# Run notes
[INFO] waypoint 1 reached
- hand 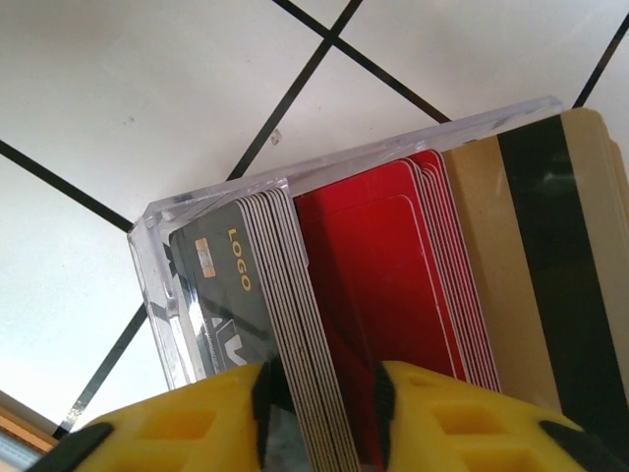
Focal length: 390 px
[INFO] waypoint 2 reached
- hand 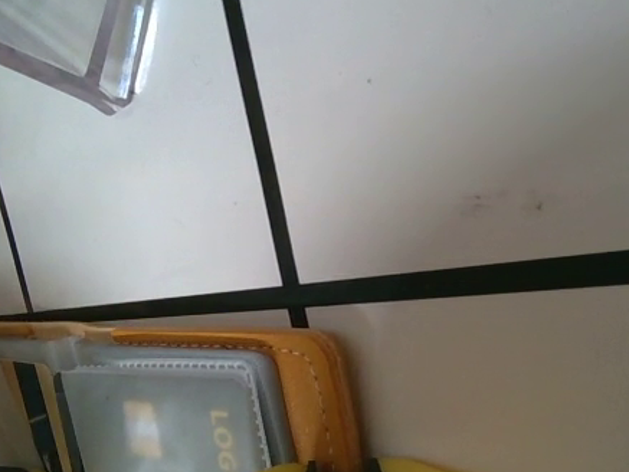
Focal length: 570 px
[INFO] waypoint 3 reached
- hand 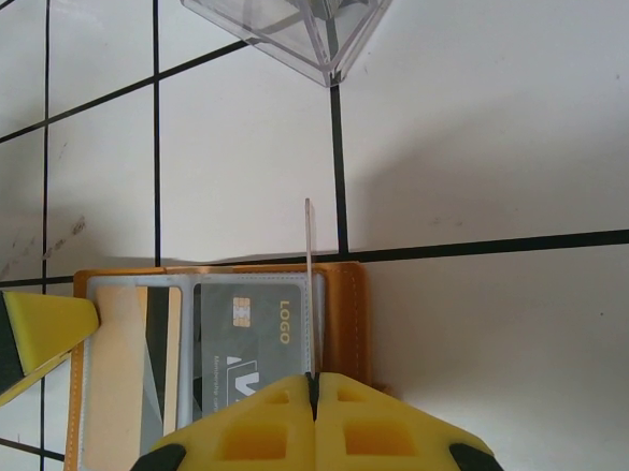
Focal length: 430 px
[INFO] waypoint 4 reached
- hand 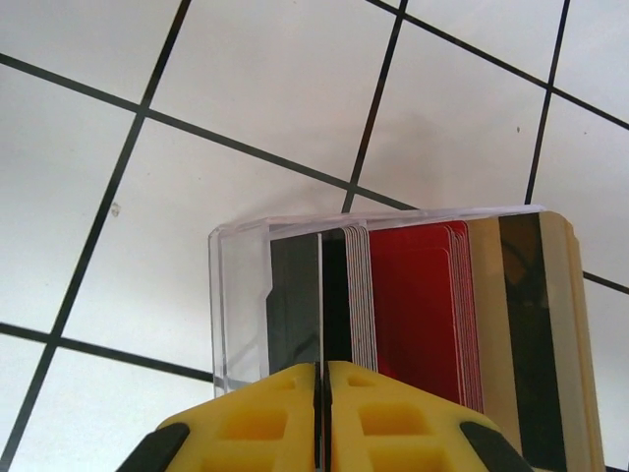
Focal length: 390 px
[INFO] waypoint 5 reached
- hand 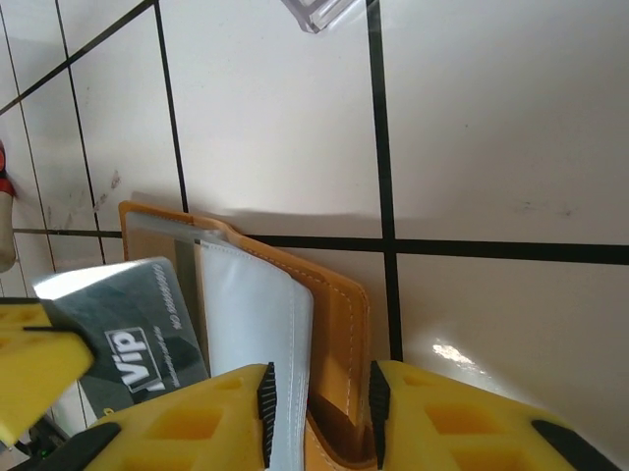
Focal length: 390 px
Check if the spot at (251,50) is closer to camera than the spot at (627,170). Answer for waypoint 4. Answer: yes
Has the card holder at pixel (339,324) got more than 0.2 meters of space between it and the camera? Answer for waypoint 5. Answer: no
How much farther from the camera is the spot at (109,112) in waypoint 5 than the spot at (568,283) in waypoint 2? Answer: 0.133 meters
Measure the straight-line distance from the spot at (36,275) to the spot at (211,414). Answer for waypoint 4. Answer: 0.125 meters
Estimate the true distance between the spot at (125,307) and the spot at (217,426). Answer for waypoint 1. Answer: 0.086 meters
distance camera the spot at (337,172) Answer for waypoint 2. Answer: 0.086 meters
